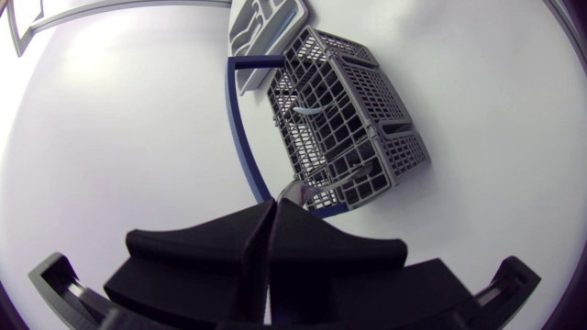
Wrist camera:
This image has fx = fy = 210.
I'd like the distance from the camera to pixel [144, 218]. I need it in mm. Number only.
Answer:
523
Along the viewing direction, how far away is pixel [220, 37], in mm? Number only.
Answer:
1004
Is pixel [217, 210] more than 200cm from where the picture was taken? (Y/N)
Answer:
N
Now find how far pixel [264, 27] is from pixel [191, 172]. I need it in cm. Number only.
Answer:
51.8
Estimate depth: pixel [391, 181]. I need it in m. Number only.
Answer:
0.169
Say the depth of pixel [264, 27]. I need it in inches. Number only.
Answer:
18.5
